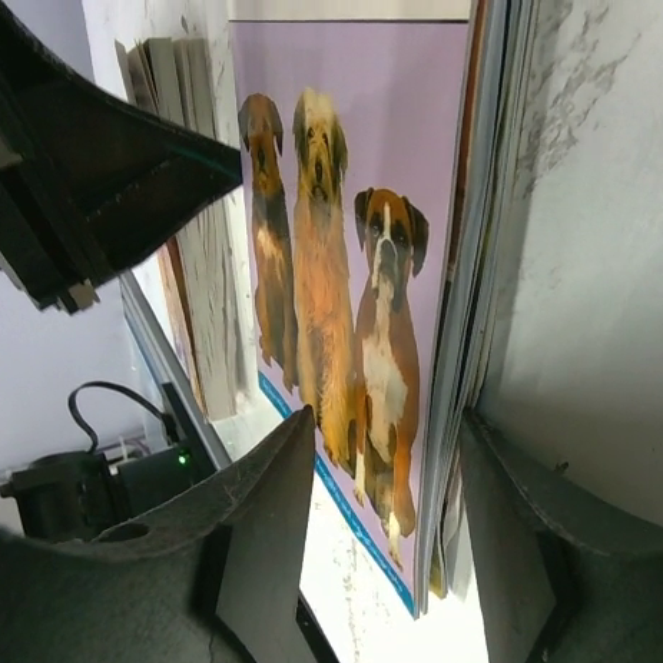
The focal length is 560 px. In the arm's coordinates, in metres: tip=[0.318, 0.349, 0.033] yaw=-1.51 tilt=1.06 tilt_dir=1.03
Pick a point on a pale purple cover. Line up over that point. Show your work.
Pale purple cover: at (391, 75)
Spot straight below the gripper: (421, 411)
Offset right in the image ≈ -0.017 m
Offset up in the image ≈ 0.086 m
Image right, in the arm's axes = (cos(yaw), sin(yaw)) = (cos(-1.51), sin(-1.51)) = (0.061, -0.998)
Image up, in the arm's axes = (-sin(yaw), cos(yaw)) = (0.998, 0.061)
Move = offset right · image right + offset up · image up = -0.017 · (0.061, -0.998) + 0.086 · (0.998, 0.061) = (0.085, 0.022) m
Target = tip + move = (0.318, 0.349) + (0.085, 0.022) = (0.403, 0.371) m
Distance to move = √(0.085² + 0.022²) = 0.088 m
Lined up to begin with (within 0.02 m)? 0.088 ≥ 0.02, so no
